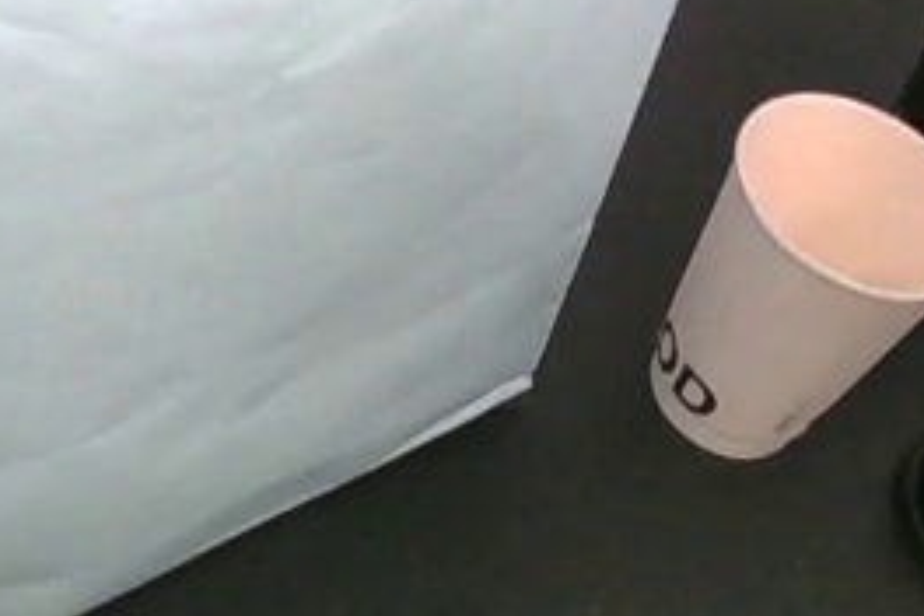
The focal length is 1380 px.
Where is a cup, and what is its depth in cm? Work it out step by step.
Position in the image: (845, 225)
Edge pixels: (722, 193), (874, 362)
Apparent span = √((874 − 722)² + (362 − 193)²) = 227 px
Real span ≈ 7.6 cm
Depth = focal length × real span / apparent span = 1380 × 7.6 / 227 = 46.2 cm
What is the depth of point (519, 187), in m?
0.35
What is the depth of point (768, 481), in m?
0.50
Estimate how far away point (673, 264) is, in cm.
55.0
